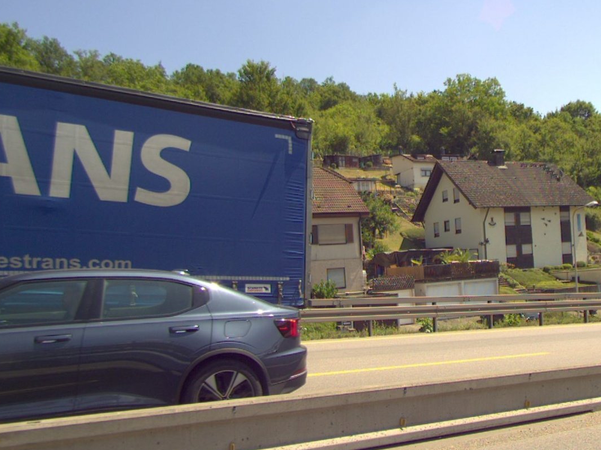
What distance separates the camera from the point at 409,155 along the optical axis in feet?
257

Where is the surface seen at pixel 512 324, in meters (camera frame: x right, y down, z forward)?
(5.78, 2.59, 14.32)

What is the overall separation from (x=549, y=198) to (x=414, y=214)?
1390 centimetres

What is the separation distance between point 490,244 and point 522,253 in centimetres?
358

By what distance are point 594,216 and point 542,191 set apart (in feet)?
83.4

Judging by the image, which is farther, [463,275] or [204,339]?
[463,275]

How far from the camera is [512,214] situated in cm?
4811

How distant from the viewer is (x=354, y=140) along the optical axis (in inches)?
367

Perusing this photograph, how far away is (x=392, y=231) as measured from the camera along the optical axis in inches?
2256

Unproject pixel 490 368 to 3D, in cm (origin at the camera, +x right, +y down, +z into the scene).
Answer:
(287, 208, 797)

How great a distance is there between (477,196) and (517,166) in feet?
31.2

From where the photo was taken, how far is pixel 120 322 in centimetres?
478

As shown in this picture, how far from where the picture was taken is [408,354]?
9.45m

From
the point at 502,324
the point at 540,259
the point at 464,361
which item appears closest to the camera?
the point at 464,361

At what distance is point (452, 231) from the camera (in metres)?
51.1

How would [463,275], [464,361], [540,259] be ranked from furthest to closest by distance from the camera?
[540,259] > [463,275] > [464,361]

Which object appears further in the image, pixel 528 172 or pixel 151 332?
pixel 528 172

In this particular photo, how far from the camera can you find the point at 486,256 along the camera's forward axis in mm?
38093

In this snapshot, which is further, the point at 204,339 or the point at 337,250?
the point at 337,250

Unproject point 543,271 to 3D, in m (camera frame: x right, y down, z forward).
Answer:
(20.71, 3.74, 44.85)

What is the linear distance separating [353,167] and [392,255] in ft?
112

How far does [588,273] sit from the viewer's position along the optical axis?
4123 cm

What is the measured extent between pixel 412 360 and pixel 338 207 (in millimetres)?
2700
